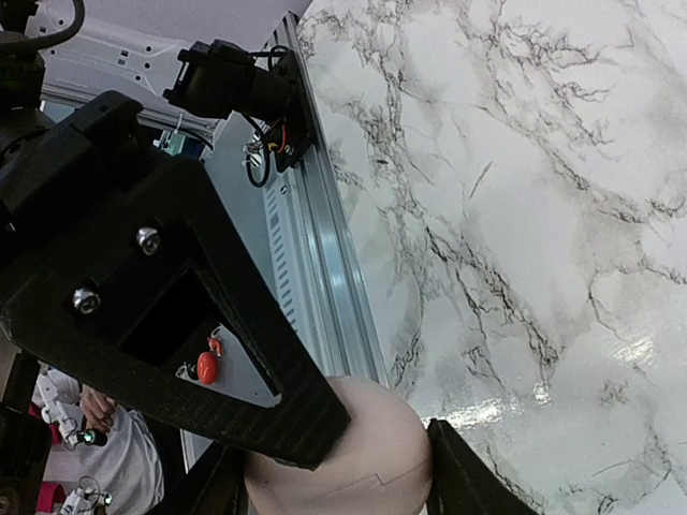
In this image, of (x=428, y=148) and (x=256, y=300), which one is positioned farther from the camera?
(x=428, y=148)

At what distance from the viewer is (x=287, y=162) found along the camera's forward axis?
41.2cm

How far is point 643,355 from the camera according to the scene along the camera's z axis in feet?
0.424

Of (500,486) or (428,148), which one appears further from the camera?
(428,148)

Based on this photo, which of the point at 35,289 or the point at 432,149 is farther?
the point at 432,149

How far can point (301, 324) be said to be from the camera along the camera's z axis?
0.355 metres

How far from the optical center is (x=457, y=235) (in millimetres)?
230

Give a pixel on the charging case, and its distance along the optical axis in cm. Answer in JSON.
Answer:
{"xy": [344, 445], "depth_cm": 7.7}

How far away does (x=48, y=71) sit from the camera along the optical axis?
46.8cm

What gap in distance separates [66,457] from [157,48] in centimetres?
92.1

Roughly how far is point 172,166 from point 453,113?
21.9 cm

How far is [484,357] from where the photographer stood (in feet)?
0.658

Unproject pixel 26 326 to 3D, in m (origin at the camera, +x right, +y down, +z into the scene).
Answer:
(-0.068, 0.016, 0.061)

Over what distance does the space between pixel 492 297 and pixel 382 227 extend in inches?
4.29

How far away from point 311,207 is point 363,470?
1.027 feet

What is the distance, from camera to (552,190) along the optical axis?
182 millimetres

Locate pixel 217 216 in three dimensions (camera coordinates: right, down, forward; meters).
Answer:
(-0.028, -0.009, 0.087)

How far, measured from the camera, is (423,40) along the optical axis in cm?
27.7
